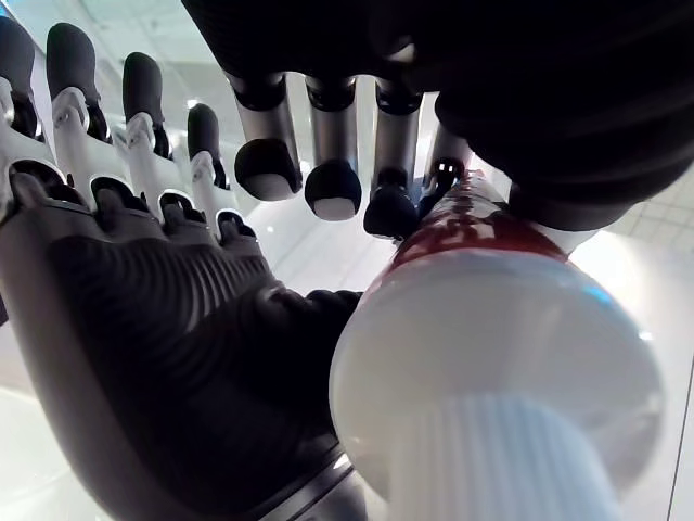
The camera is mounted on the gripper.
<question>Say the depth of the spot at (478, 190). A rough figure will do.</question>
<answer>approximately 12 cm</answer>
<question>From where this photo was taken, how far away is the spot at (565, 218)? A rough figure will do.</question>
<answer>approximately 8 cm</answer>
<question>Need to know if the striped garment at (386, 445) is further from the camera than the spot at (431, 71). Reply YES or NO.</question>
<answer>This photo doesn't show any striped garment.</answer>
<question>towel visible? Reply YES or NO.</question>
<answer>NO</answer>
